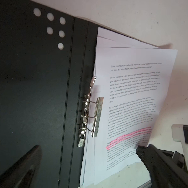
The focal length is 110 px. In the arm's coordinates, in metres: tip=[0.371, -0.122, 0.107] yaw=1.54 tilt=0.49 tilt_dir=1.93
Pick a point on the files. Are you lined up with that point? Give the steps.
Files: at (127, 97)
Going straight down, the gripper lands at: (65, 109)
Error right in the picture ≈ 0.137 m
Error up in the picture ≈ -0.001 m
Picture right, in the arm's axes = (cos(yaw), sin(yaw)) = (cos(1.54), sin(1.54)) = (0.031, 1.000)
Picture up, in the arm's axes = (-sin(yaw), cos(yaw)) = (-1.000, 0.031)
Move = error right * picture right + error up * picture up = 0.137 * (0.031, 1.000) + (-0.001) * (-1.000, 0.031) = (0.005, 0.137) m
Target = tip + move = (0.371, -0.122) + (0.005, 0.137) = (0.376, 0.015) m
Length of the move = sqrt(0.005^2 + 0.137^2) = 0.137 m
Lined up (within 0.02 m)? 0.137 >= 0.02, so no
